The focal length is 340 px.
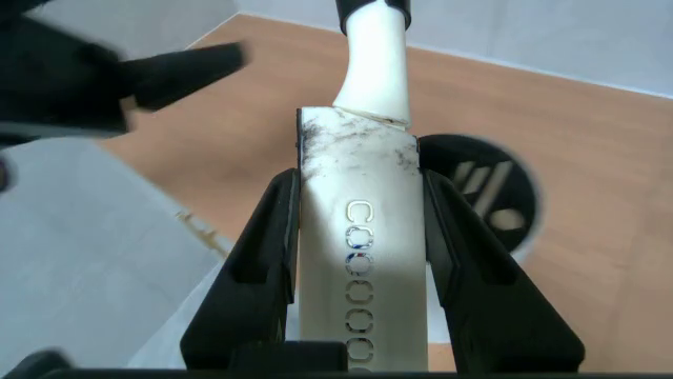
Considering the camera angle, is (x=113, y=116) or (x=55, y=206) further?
(x=55, y=206)

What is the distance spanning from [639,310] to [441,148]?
0.30 m

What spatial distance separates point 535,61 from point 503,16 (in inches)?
4.27

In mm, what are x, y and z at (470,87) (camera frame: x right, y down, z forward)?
(273, -202, 684)

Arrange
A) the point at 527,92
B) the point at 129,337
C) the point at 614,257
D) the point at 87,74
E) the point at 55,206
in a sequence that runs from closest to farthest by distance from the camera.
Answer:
the point at 87,74, the point at 614,257, the point at 527,92, the point at 55,206, the point at 129,337

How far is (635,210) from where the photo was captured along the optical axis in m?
0.46

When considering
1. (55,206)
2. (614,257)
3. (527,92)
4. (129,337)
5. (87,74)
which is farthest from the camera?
(129,337)

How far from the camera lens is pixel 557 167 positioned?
52.2 centimetres

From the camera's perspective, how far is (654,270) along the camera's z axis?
1.331 feet

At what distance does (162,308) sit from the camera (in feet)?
4.19

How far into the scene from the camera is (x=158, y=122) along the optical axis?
0.83m

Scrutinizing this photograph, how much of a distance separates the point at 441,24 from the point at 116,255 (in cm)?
111.3

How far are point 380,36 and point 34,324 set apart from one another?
1.26m

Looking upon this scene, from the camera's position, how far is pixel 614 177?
495 mm

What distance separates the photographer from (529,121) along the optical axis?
59.2 centimetres

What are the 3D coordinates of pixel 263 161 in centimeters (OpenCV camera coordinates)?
(-13.7, -5.2, 66.0)

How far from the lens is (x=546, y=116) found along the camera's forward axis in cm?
59.5

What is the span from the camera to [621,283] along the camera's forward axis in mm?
402

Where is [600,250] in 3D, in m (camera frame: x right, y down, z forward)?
(0.339, 0.078, 0.432)

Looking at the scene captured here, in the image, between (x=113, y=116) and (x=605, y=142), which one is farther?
(x=605, y=142)

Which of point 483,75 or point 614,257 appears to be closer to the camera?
point 614,257

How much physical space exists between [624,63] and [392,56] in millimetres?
628

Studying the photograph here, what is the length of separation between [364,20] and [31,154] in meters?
0.97
